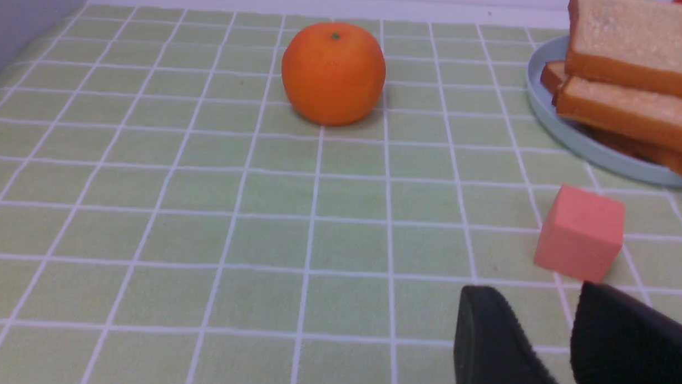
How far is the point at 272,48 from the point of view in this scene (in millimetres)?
454

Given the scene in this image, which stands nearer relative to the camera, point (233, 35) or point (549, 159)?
point (549, 159)

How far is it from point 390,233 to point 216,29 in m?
0.286

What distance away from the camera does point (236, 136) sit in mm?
365

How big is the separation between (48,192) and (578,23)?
37.0cm

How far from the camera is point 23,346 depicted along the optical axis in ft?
0.799

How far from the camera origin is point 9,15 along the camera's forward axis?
1.433ft

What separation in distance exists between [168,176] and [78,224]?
0.060m

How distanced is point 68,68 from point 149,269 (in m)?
0.230

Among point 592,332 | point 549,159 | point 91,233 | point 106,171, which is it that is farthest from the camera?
point 549,159

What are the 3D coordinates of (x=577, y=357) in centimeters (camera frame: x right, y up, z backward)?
(5.5, -3.8, -11.6)

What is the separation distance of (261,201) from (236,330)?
9.2 centimetres

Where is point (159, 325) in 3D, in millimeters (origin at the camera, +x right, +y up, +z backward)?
(-92, -67, -255)

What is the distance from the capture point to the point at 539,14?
20.84 inches

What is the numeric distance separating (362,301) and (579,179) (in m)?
0.186

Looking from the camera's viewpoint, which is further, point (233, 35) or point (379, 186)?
point (233, 35)

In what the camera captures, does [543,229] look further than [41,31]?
No

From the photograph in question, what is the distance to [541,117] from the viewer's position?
15.07 inches

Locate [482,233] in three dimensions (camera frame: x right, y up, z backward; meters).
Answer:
(0.088, -0.026, -0.310)

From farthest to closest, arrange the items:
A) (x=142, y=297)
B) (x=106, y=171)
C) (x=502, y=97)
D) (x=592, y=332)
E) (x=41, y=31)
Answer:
(x=41, y=31), (x=502, y=97), (x=106, y=171), (x=142, y=297), (x=592, y=332)

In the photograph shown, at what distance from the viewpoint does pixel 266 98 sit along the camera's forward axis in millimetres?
401

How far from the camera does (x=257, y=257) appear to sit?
289mm

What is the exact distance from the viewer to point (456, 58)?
45.7 cm
